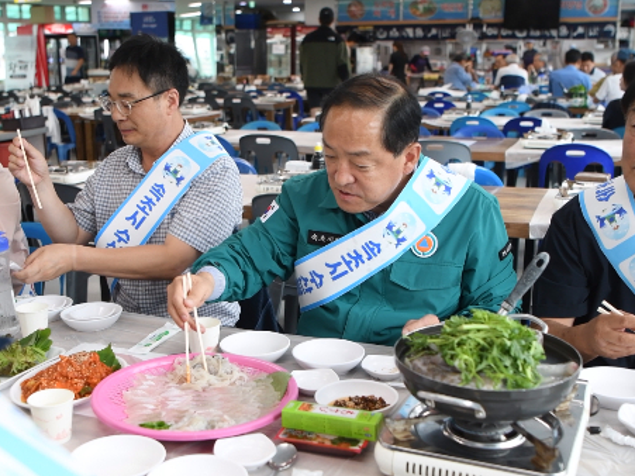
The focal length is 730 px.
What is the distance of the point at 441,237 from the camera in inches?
87.4

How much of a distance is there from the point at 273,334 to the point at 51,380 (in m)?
0.63

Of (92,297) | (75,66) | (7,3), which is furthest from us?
(7,3)

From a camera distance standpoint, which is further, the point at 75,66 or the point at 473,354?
the point at 75,66

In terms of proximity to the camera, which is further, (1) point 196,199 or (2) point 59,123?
(2) point 59,123

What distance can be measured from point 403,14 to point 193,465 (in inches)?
816

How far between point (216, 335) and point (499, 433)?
93cm

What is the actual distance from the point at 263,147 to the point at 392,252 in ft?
13.6

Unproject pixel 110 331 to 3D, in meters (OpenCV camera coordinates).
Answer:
(-0.61, 0.28, 2.16)

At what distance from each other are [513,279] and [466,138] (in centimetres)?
483

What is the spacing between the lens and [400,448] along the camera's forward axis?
1273 mm

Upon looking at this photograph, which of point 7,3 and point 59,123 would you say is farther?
point 7,3

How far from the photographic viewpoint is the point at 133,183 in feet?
9.26

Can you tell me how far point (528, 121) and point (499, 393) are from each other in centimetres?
689

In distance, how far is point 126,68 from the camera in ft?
8.55

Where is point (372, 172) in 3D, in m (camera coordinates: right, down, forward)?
(0.15, -0.18, 2.07)

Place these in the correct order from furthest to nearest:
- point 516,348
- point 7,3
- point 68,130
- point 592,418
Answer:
1. point 7,3
2. point 68,130
3. point 592,418
4. point 516,348

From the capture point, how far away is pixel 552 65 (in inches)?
754

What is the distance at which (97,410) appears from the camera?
5.09 feet

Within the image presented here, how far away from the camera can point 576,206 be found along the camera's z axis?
7.47 feet

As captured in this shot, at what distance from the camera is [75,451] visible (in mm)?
1377

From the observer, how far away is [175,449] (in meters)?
1.45

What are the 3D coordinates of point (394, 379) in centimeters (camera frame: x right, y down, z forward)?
(19, 34, 178)
